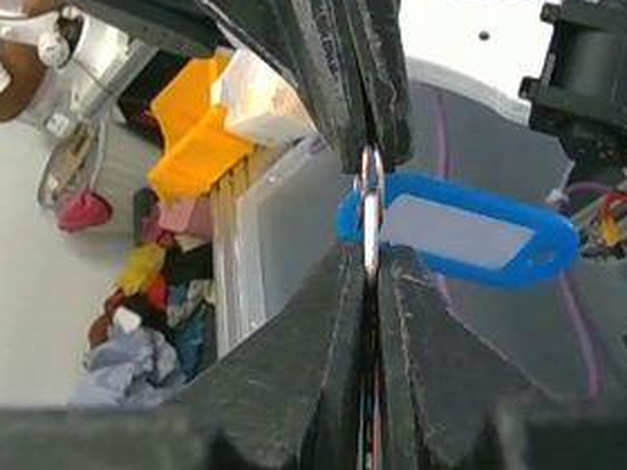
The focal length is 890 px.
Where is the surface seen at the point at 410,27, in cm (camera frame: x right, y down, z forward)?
(5.6, -12.0, 50.1)

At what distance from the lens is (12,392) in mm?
2504

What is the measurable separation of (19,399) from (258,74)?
1.833 m

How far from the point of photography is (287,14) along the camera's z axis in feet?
0.564

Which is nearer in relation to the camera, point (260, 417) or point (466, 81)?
point (260, 417)

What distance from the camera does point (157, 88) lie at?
1449 mm

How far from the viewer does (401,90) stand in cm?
14.0

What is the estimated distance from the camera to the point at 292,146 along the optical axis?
38.42 inches

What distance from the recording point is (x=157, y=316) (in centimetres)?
266.2

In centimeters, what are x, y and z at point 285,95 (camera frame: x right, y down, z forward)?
(-2.8, -14.6, 91.4)

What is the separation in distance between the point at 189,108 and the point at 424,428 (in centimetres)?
102.2

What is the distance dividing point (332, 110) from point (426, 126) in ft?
2.212

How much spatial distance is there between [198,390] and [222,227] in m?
0.971

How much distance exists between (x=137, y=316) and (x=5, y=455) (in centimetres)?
264.7

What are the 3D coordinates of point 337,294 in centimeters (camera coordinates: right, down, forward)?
(0.3, 0.7, 11.6)

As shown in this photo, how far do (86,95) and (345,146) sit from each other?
1.403 meters

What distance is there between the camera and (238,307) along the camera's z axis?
3.179 feet

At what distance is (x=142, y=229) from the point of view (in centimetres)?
296.3

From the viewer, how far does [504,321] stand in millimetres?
660
